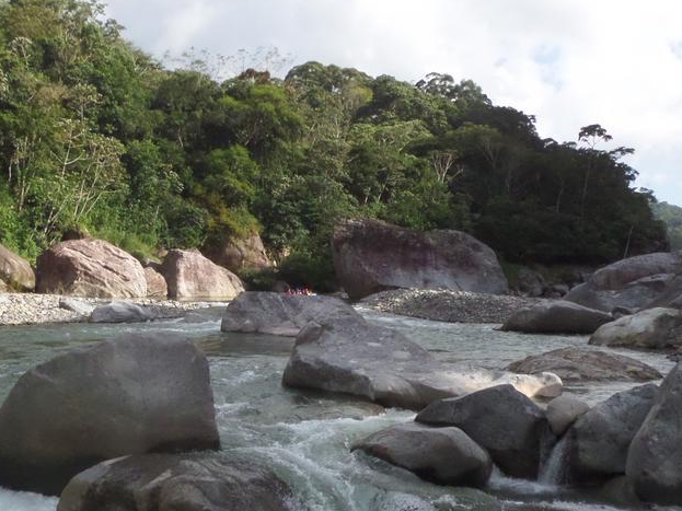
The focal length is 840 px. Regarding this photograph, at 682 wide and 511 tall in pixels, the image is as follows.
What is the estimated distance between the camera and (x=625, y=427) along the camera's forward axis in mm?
9158

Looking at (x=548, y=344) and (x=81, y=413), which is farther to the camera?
(x=548, y=344)

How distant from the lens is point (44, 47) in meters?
43.1

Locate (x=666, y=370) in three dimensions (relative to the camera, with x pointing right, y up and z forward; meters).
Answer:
(5.59, -2.02, 15.12)

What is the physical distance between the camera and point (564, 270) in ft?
159

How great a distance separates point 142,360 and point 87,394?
67 cm

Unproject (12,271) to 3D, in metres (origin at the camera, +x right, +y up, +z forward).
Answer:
(-11.77, -0.56, 28.91)

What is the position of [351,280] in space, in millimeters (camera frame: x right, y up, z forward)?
(430, -1133, 37110)

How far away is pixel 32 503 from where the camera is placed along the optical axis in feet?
25.7

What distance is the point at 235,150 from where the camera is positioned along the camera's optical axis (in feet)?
152

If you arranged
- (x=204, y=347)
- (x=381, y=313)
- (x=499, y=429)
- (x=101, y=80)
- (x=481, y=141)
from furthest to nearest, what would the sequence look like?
(x=481, y=141), (x=101, y=80), (x=381, y=313), (x=204, y=347), (x=499, y=429)

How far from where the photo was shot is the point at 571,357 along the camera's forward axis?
13892 mm

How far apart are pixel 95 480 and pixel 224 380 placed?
6.80m

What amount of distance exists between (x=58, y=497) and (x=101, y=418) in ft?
3.01

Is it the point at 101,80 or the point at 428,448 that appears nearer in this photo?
the point at 428,448

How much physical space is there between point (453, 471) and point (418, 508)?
1032mm

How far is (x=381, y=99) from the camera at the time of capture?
224ft

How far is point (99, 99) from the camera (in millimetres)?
40540

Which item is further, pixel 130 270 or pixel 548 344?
pixel 130 270

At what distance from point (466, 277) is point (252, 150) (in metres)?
16.2

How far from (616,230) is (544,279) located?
6.76 m

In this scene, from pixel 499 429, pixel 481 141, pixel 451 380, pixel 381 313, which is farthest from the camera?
pixel 481 141

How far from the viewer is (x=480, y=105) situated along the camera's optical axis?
62918 millimetres
